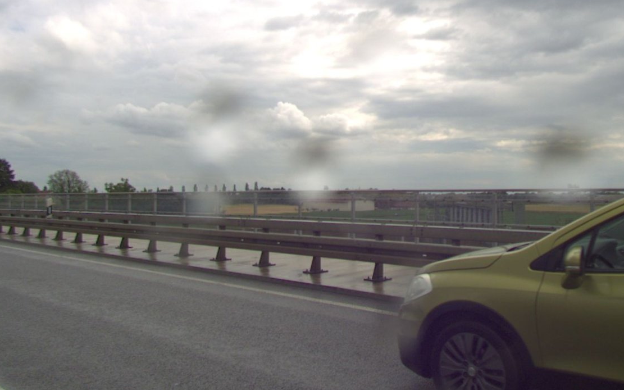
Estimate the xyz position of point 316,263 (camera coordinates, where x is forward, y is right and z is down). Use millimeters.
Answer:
(10259, 85, 1208)

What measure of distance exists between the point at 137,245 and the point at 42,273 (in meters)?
4.19

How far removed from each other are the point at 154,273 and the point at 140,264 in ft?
4.12

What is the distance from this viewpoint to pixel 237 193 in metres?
16.0

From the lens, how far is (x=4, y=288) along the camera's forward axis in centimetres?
911

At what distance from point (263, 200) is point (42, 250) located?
5772 mm

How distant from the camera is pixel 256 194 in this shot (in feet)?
50.5

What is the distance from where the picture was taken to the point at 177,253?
1265 centimetres

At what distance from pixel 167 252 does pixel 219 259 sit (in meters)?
2.26

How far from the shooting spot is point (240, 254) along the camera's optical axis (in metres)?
12.1

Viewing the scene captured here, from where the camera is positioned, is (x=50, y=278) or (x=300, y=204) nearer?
(x=50, y=278)

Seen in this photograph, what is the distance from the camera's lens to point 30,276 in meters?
10.4

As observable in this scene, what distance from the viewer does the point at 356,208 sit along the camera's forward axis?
13.1 metres

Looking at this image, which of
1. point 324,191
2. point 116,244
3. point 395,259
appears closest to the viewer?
point 395,259

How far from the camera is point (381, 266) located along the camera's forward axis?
26.8 feet

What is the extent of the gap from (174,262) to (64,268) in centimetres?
220

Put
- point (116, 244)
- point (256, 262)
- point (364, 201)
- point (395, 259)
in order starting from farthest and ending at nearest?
point (116, 244) → point (364, 201) → point (256, 262) → point (395, 259)

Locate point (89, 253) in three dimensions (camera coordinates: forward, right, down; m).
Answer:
(13.30, -5.07, 1.30)

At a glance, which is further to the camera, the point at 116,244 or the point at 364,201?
the point at 116,244

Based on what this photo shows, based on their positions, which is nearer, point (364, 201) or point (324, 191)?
point (364, 201)

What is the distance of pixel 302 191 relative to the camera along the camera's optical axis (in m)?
14.0

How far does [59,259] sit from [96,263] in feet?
4.12

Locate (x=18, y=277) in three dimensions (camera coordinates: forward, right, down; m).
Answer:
(10.25, -5.09, 1.40)
